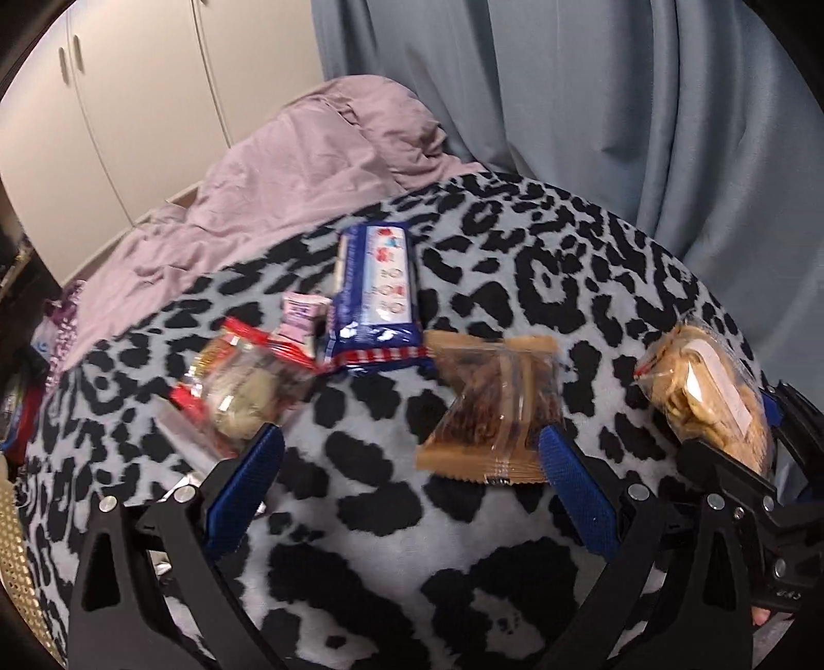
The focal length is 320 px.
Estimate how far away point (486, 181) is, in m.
0.287
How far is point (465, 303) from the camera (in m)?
0.188
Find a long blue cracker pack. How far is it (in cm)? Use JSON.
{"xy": [373, 315], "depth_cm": 15.9}
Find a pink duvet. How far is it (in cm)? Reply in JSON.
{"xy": [356, 143], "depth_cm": 59.8}
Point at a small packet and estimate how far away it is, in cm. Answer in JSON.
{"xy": [504, 385], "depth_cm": 12.5}
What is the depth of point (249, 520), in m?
0.075
